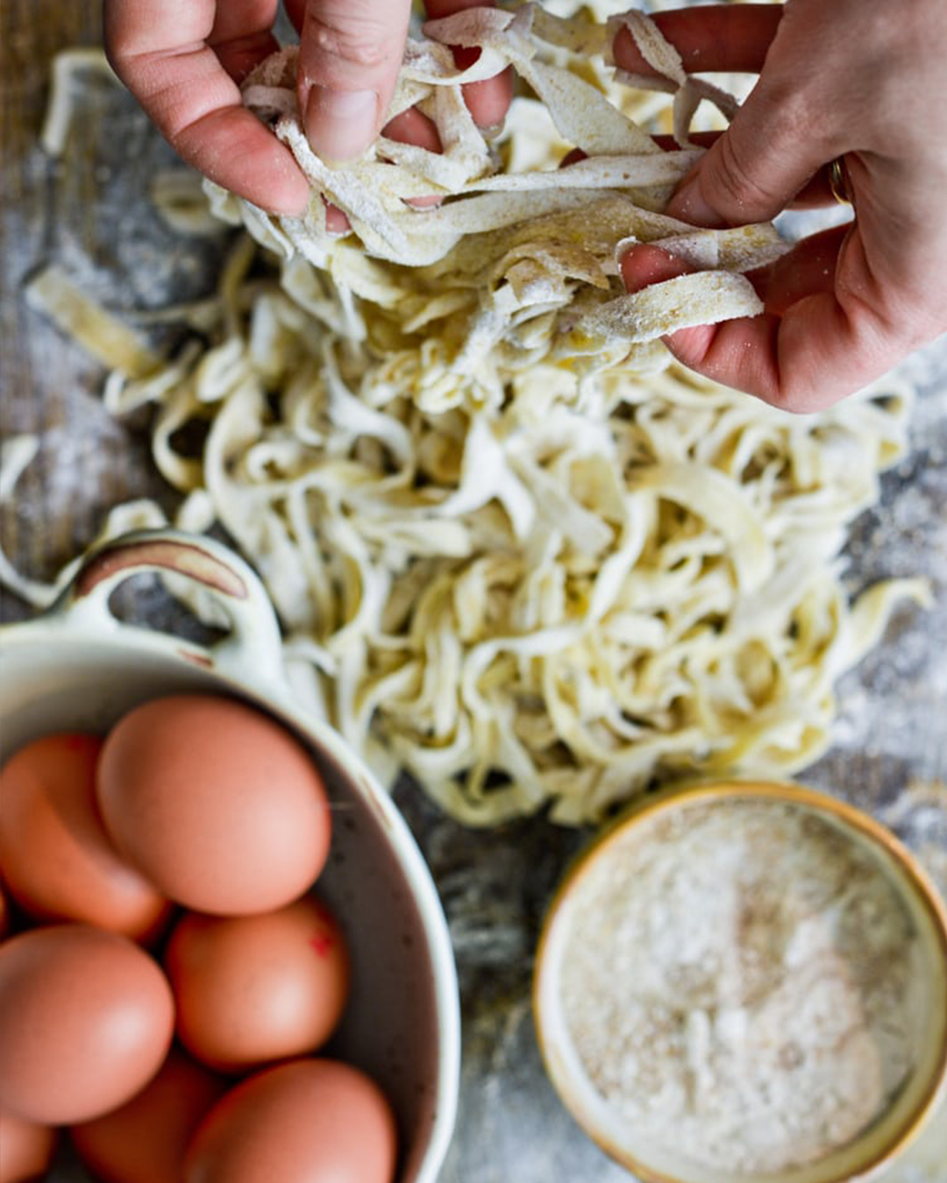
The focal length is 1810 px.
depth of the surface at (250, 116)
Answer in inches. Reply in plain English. Measured from the camera, the surface at (250, 116) is 14.8 inches away.
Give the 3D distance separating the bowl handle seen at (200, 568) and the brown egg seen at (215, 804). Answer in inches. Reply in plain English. The distance of the bowl handle seen at (200, 568) from the brown egg seen at (215, 804) is about 2.1 inches.
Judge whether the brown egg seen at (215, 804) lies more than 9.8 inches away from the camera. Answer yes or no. yes
